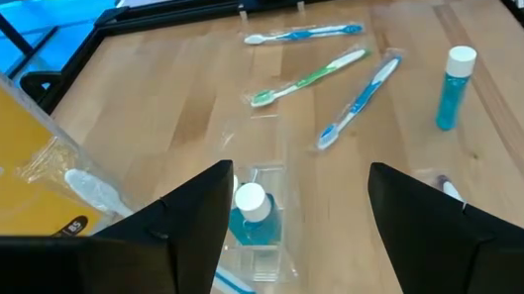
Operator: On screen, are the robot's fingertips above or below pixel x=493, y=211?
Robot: above
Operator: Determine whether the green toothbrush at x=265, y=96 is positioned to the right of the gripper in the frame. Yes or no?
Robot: no
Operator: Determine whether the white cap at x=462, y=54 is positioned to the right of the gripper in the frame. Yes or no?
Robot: yes
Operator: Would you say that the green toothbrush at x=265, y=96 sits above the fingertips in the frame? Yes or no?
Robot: yes
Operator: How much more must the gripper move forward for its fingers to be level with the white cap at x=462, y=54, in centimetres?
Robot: 19.6 centimetres
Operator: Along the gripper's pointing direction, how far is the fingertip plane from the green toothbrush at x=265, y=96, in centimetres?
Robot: 32.5 centimetres
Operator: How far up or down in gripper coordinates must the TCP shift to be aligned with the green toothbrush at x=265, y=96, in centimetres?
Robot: down by 6.5 centimetres
